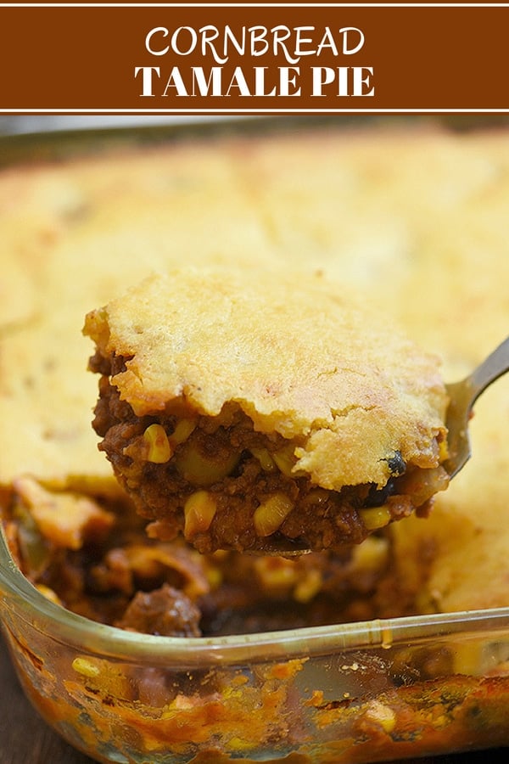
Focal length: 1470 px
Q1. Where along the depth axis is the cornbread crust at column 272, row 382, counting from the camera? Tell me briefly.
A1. Depth: 358 mm.

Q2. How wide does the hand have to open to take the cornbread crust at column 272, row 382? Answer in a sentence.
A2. It measures about 93 mm.

